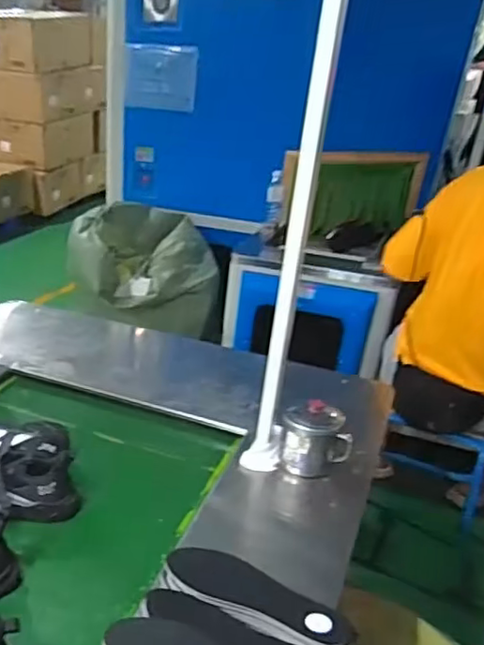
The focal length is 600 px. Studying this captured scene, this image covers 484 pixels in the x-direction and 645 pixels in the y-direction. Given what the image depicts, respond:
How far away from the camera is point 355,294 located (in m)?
2.088

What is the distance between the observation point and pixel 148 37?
8.067 ft

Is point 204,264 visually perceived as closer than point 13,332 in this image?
No

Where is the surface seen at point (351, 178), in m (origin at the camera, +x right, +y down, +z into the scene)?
(0.362, -0.481, 2.346)

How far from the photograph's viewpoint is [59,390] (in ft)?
4.207

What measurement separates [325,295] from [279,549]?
1.290m

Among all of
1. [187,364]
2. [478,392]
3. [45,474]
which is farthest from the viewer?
[478,392]

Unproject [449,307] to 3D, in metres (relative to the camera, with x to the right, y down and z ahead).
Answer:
(0.476, -0.020, 1.558)

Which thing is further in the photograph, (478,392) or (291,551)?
(478,392)

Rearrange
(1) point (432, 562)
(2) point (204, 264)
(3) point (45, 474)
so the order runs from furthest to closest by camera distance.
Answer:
(2) point (204, 264) > (1) point (432, 562) > (3) point (45, 474)

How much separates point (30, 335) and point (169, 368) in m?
0.351

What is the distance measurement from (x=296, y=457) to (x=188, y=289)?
139.6cm

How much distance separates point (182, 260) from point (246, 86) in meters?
0.658

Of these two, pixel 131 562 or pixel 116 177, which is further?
pixel 116 177

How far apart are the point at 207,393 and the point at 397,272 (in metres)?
0.651

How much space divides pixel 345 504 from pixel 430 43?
179.8 centimetres

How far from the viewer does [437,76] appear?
7.628ft

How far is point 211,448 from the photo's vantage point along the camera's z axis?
1182 mm

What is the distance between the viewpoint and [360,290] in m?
2.079

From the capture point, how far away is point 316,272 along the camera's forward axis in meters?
2.144

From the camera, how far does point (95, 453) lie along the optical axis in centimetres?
103.9

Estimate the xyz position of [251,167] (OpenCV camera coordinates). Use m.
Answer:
(0.017, -0.563, 2.458)

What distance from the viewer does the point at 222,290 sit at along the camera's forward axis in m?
2.378
